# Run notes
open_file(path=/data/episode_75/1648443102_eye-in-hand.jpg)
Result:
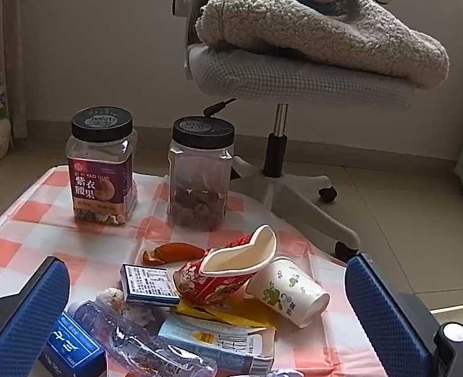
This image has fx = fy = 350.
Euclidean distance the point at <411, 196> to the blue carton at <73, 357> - 54 in
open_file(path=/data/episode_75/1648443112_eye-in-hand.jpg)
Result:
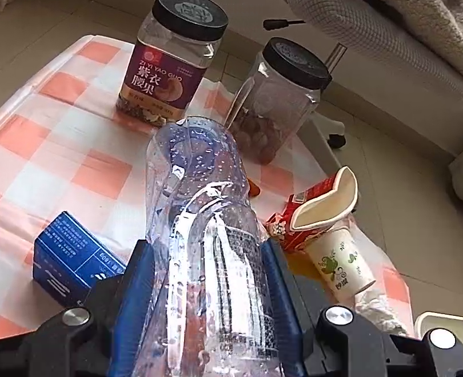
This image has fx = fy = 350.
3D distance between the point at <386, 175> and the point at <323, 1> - 36 in
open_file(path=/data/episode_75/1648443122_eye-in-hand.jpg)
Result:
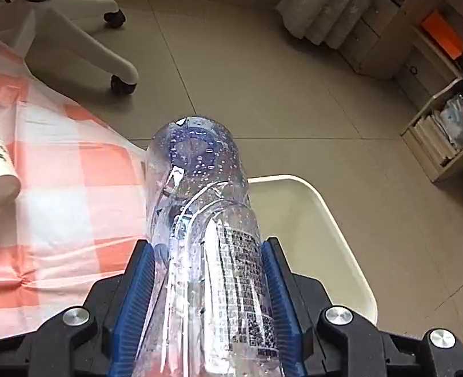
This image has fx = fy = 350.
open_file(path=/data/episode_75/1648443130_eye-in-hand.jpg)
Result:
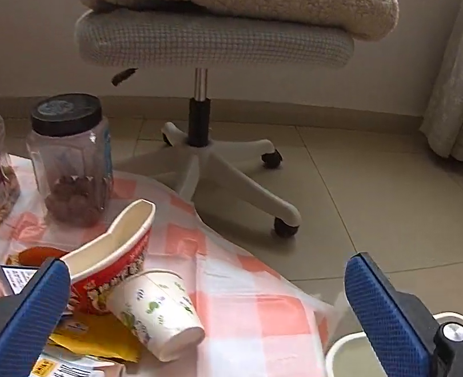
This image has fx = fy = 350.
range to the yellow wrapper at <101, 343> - 12 in
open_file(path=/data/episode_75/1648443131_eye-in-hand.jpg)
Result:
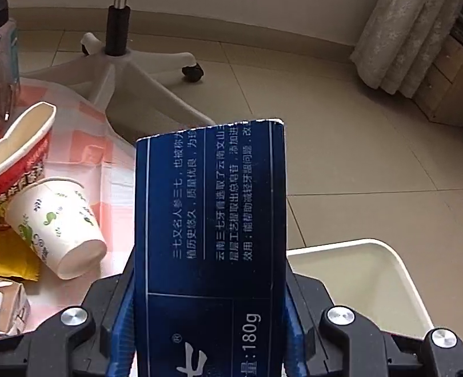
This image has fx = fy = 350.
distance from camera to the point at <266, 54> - 51 in
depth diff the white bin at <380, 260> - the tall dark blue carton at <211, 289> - 13 in
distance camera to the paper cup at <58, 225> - 11 in
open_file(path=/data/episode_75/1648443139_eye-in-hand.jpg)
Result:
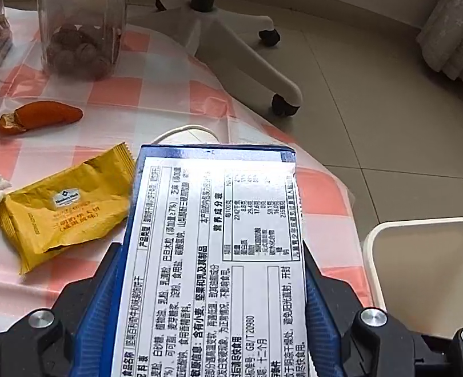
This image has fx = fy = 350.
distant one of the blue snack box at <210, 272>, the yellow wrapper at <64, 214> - The yellow wrapper
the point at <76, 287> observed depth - 4 in
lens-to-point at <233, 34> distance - 29 in
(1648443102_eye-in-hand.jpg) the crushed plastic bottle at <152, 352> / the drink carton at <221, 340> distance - 4 in
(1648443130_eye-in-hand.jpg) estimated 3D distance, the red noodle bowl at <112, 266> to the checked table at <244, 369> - 6 in
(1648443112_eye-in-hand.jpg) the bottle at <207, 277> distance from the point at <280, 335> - 1 in
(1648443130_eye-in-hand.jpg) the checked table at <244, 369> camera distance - 12 in
